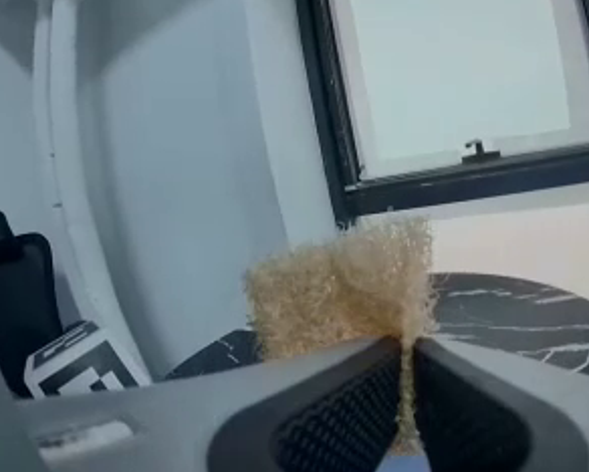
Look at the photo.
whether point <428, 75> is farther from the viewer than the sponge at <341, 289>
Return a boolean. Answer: True
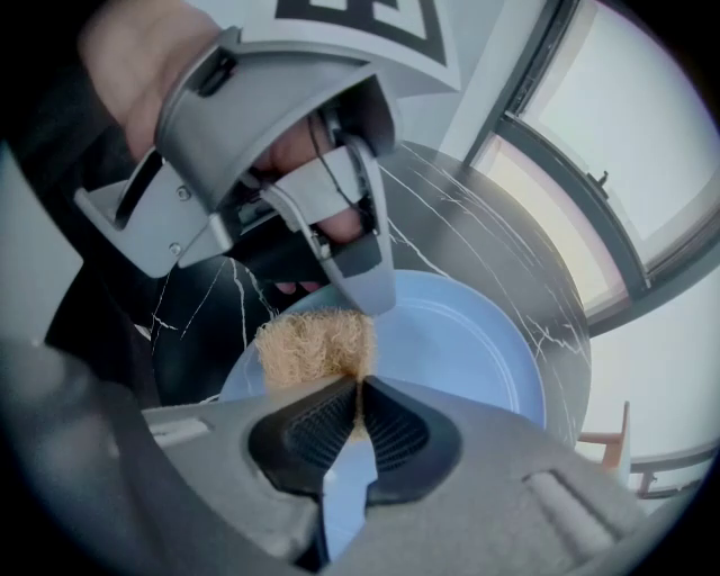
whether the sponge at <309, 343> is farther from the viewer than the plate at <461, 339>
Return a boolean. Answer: False
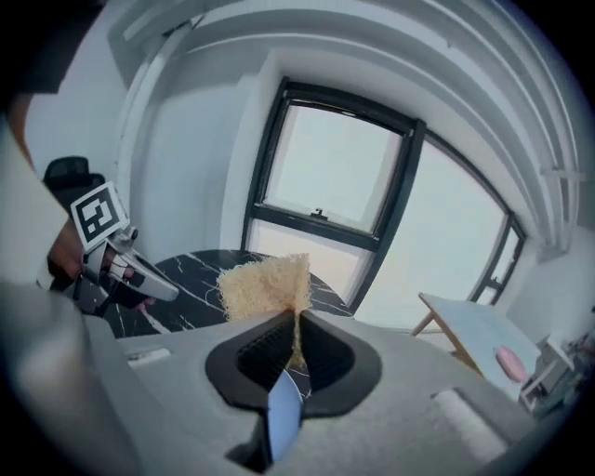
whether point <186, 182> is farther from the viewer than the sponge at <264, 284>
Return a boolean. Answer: True
